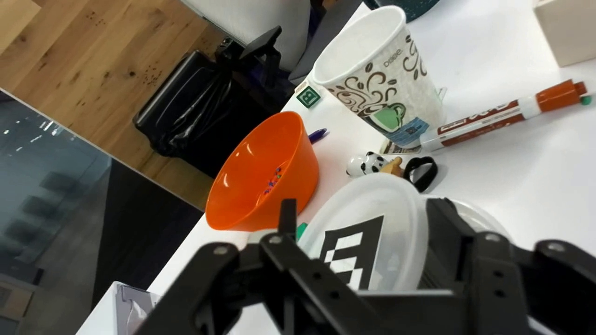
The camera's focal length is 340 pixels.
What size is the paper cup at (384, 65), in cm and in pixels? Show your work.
Actual span ~ 12.1 cm
Edges: (340, 32), (441, 109)
Span in the image = sqrt((441 - 340)**2 + (109 - 32)**2) = 127 px
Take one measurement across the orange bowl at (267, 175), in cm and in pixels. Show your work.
Actual span ~ 15.4 cm
Edges: (218, 229), (308, 138)
Span in the image = sqrt((308 - 218)**2 + (229 - 138)**2) = 128 px
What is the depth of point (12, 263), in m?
4.485
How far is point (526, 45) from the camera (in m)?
0.315
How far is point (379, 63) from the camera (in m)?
0.271
